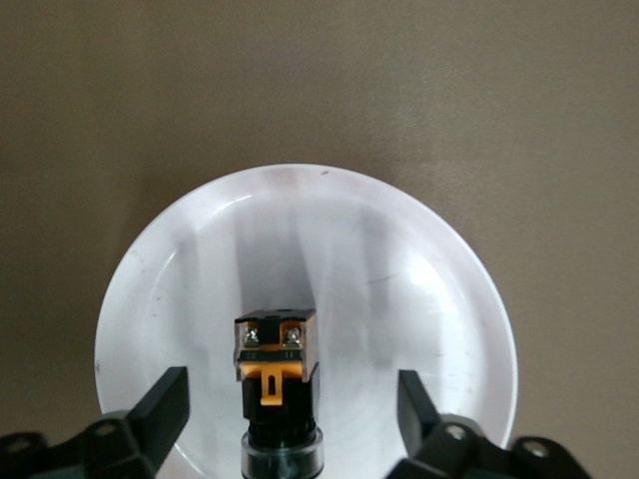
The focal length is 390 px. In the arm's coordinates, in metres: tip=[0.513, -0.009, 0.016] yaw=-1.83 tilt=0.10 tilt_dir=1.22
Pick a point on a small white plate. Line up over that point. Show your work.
Small white plate: pixel (326, 239)
Going straight down, the gripper lands at: (296, 381)
Gap right in the picture ≈ 0.013 m
Gap up in the picture ≈ 0.058 m
Picture right, in the arm's axes = (cos(yaw), sin(yaw)) = (cos(-1.83), sin(-1.83)) = (-0.256, -0.967)
Picture up, in the arm's axes = (-sin(yaw), cos(yaw)) = (0.967, -0.256)
Move = gap right * picture right + gap up * picture up = 0.013 * (-0.256, -0.967) + 0.058 * (0.967, -0.256) = (0.053, -0.027) m
New position = tip + move = (0.513, -0.009) + (0.053, -0.027) = (0.566, -0.036) m
Distance to move = sqrt(0.053^2 + (-0.027)^2) = 0.059 m
Lined up before moving (within 0.02 m)? 0.059 >= 0.02, so no
